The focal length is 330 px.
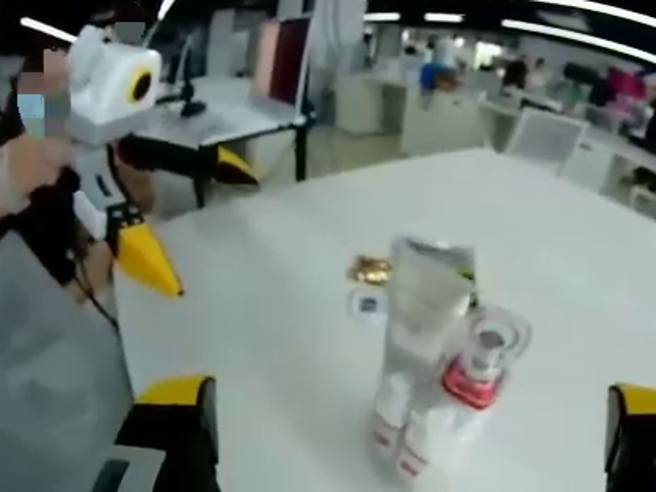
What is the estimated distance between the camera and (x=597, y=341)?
323 millimetres

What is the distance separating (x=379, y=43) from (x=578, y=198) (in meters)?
4.25

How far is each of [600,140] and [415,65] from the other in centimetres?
200.5

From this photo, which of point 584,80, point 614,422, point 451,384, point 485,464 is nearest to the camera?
point 614,422

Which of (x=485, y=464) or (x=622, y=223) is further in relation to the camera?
(x=622, y=223)

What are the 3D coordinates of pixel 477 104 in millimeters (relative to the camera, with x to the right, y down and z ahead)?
(1190, -1183, 2381)

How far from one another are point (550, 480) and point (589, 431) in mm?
78

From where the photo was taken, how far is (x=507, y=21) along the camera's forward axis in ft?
10.02

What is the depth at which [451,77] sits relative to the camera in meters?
2.72

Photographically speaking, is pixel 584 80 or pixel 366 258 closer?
pixel 366 258

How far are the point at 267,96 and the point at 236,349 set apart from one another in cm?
70.6

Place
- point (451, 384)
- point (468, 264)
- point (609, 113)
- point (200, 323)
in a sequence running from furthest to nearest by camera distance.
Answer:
point (609, 113) → point (468, 264) → point (200, 323) → point (451, 384)

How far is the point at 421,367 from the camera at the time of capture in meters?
0.20

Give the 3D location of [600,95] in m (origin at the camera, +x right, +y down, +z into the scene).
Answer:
(3.021, -1.783, 2.597)

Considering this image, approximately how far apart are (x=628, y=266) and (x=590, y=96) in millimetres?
3713

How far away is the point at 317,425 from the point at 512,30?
4574 millimetres

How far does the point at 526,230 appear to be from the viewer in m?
0.58

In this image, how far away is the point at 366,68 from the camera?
3.84 m

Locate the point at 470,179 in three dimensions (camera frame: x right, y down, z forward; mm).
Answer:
(365, -173, 801)

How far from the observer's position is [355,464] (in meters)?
0.25

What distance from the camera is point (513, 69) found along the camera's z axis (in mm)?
3063

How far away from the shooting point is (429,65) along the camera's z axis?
9.036ft
